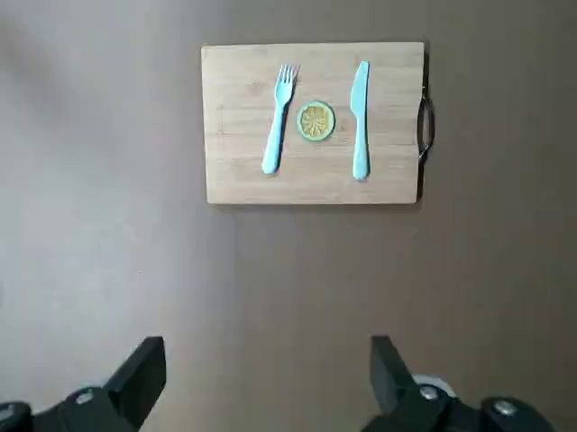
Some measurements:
[request] The board — how wide is it in reality?
A. 209.5 centimeters
B. 49.4 centimeters
C. 24.0 centimeters
D. 101.8 centimeters
[reply] C.
[request] How far does the board extend at its longest?
A. 66.6 centimeters
B. 234.1 centimeters
C. 35.6 centimeters
D. 124.9 centimeters
[reply] C.
